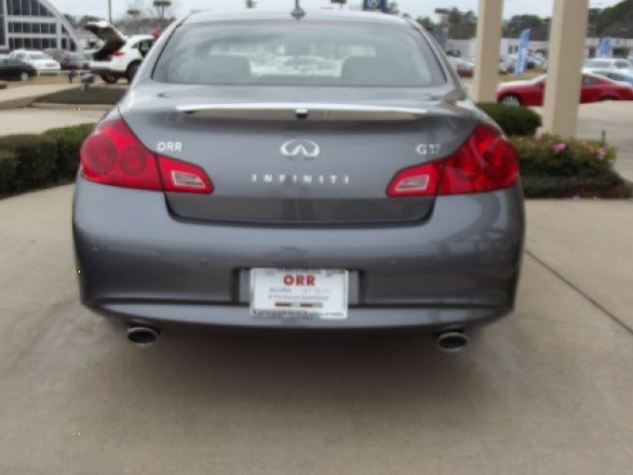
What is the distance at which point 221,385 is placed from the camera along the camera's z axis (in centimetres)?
327

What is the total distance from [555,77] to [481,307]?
687 cm

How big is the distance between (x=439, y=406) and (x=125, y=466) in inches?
49.5

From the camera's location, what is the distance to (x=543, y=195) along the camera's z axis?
7.18 meters

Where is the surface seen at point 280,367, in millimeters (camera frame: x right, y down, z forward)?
(-161, 574, 3453)

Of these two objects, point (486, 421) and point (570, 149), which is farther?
point (570, 149)

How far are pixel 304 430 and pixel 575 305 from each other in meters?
2.04

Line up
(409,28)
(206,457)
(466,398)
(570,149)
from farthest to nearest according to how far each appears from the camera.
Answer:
(570,149) → (409,28) → (466,398) → (206,457)

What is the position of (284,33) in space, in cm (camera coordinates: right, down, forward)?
(-15, -98, 371)

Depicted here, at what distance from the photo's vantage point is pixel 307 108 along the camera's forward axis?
110 inches

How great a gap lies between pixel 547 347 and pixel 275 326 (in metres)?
1.60

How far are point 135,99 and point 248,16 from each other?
1069mm

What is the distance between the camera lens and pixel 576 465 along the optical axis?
2740 mm

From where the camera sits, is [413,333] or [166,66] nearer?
[413,333]

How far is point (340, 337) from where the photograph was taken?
2828mm

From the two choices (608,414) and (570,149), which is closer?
(608,414)

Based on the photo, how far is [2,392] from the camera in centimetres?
315

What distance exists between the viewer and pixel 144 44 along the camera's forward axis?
2340cm

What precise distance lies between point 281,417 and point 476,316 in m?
0.84

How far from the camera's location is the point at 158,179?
2.77 metres

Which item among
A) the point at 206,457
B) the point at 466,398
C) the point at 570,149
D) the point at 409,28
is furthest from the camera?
the point at 570,149

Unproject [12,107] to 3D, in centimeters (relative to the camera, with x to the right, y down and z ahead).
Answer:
(-729, -311, 1824)

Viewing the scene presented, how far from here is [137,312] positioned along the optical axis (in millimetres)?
2804
